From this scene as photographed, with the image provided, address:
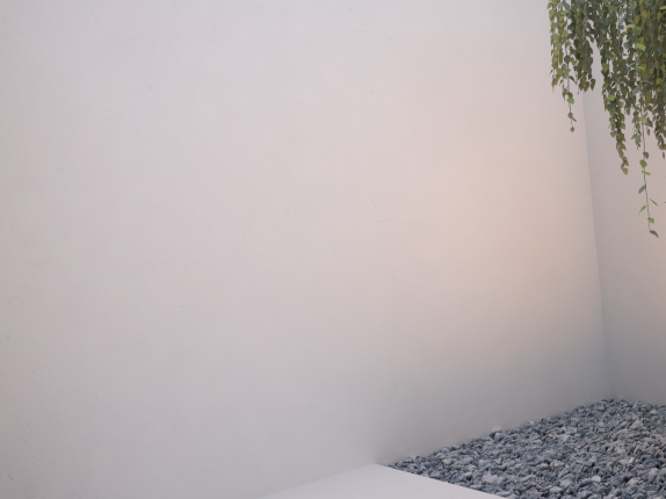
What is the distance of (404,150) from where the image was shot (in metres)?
4.89

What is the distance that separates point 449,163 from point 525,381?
4.00ft

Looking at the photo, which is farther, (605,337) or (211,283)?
(605,337)

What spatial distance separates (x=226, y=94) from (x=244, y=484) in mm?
1649

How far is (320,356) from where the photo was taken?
15.4ft

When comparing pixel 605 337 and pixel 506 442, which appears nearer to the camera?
pixel 506 442

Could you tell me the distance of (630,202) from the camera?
5104 millimetres

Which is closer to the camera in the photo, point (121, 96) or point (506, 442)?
point (121, 96)

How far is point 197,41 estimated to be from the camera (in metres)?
4.50

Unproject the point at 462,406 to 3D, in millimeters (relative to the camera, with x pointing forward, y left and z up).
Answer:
(4997, -626, -790)

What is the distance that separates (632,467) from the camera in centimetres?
400

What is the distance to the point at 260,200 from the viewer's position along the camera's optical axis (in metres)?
4.59

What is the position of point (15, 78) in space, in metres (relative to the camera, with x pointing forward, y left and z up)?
(4.22, 1.08, 0.61)

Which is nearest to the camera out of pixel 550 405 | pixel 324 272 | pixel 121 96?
pixel 121 96

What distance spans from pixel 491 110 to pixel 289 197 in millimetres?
1158

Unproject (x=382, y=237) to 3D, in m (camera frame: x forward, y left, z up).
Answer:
(4.83, -0.22, 0.06)

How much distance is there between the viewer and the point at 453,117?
197 inches

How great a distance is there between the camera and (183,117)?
4465mm

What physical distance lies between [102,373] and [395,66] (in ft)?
6.02

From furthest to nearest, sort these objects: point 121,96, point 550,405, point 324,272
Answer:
point 550,405 > point 324,272 > point 121,96

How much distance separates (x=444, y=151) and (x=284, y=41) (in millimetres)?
893

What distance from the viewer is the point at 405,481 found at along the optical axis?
4.37 metres

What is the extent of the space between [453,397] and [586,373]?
87cm
